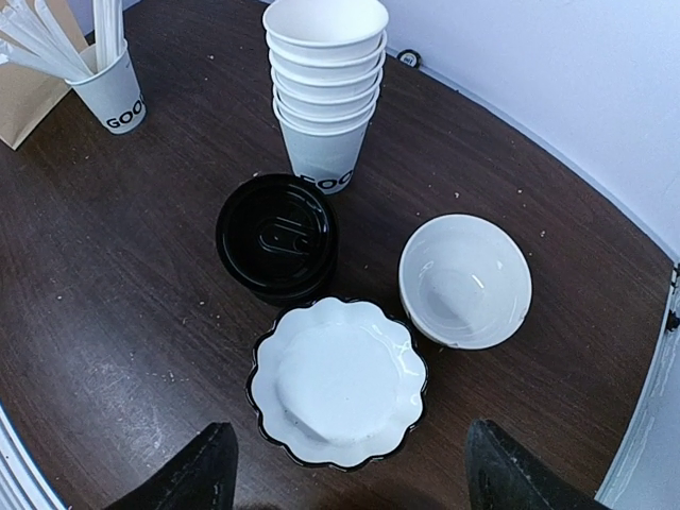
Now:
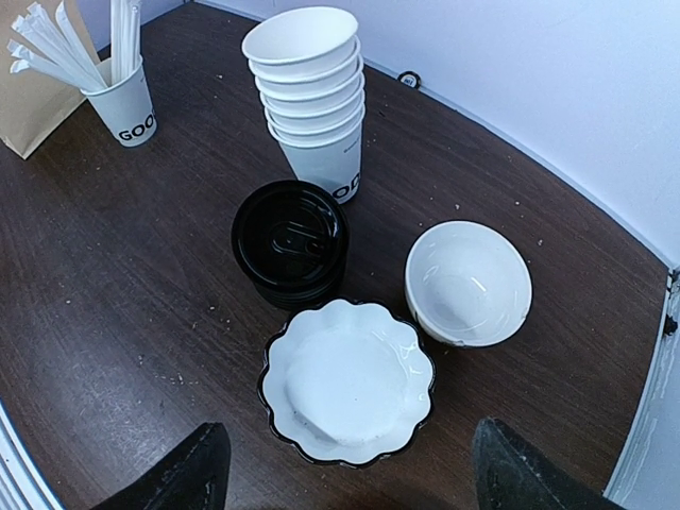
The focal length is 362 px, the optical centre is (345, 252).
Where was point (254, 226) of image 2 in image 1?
[240, 223]
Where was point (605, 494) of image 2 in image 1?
[598, 494]
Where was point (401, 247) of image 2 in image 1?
[396, 237]
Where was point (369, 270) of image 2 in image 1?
[363, 262]
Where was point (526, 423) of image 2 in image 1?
[521, 422]
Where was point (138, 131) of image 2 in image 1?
[126, 118]
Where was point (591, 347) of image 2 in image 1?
[591, 345]
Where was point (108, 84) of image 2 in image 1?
[94, 71]
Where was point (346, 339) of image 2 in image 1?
[338, 336]
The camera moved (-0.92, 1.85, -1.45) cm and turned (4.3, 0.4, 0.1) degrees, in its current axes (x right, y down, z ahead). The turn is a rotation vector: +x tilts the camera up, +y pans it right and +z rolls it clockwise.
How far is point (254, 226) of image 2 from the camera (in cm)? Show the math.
Same point in image 1: (240, 223)
Lens distortion: small
Without the rotation = (240, 223) rotated by (-4.3, -0.4, -0.1) degrees = (238, 250)
Parallax in y = 250 − 226 = 24 px
Pixels from centre = 250 − 252 = -2 px
Depth = (focal length × move down − pixels from centre × move ahead) / parallax = (362 × 1.85 − (-2) × (-1.45)) / 24 = (669.7 − 2.9) / 24 = 666.8 / 24 = 27.8 cm
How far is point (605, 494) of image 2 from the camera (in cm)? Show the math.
Same point in image 1: (598, 494)
Lens distortion: too large to triangulate
Depth ≈ 25.3 cm
